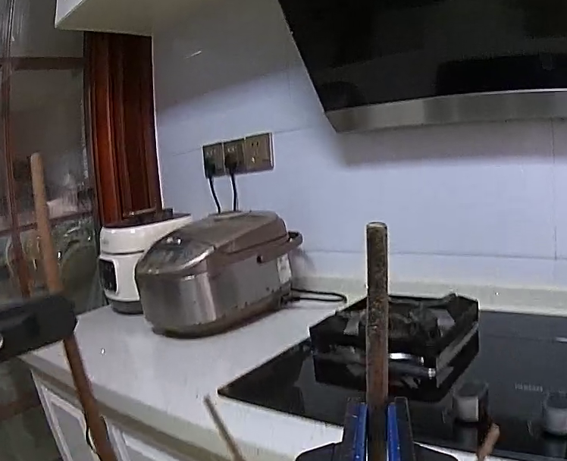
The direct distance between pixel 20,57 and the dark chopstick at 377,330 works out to 152.9 cm.
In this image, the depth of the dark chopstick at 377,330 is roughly 11.1 cm.
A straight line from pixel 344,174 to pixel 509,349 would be 57.4 cm long.
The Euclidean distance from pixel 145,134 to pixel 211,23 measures 41.6 cm.
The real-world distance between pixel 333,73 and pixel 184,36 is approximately 70.2 cm.
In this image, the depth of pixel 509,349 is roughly 62.7 cm.
